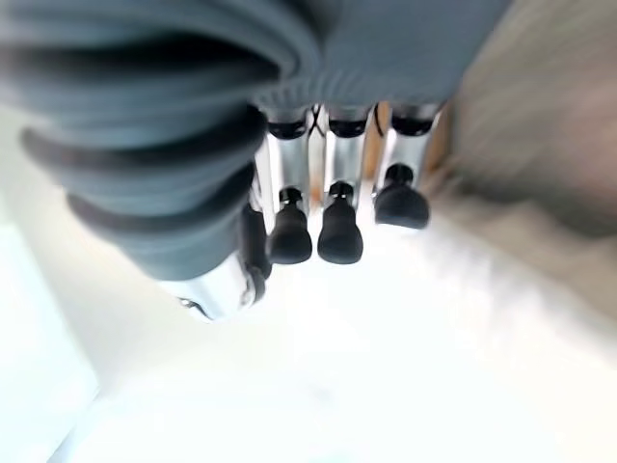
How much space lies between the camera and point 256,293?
11.5cm

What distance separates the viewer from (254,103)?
7.0cm

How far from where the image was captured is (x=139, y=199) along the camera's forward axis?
0.211ft

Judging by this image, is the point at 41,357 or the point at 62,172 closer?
the point at 62,172

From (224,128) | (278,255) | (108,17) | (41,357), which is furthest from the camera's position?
(41,357)

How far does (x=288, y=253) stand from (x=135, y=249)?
6.3cm

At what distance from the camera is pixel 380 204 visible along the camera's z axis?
0.418 feet

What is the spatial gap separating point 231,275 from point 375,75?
2.66 inches

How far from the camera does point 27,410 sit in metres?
1.163

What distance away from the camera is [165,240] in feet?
0.238

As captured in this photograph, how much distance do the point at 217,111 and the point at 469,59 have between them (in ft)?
0.201

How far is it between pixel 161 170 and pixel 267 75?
0.093 feet

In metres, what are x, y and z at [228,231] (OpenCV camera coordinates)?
(-0.018, -0.004, 0.082)

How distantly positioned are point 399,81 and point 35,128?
0.079 m

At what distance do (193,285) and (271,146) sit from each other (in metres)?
0.070

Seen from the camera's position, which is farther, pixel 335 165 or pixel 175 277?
pixel 335 165

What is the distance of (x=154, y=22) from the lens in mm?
46

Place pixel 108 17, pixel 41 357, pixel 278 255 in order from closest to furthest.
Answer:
1. pixel 108 17
2. pixel 278 255
3. pixel 41 357

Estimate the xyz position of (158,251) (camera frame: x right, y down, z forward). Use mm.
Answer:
(-33, 1, 75)

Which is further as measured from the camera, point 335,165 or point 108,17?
point 335,165

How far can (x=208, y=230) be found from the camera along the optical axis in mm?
76

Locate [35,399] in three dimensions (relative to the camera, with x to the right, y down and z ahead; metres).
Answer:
(-1.028, 0.610, 1.210)

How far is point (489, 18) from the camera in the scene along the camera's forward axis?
0.067 meters
